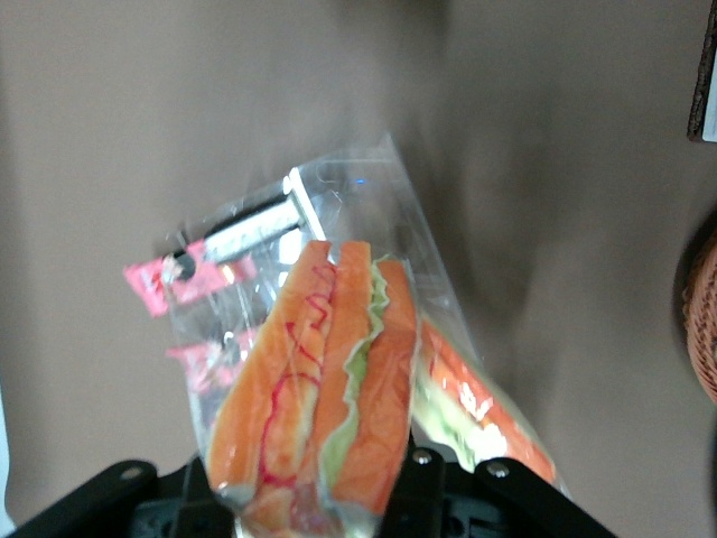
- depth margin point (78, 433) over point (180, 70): 9.6 centimetres
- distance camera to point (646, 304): 46.2 centimetres
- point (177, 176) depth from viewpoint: 45.0 centimetres
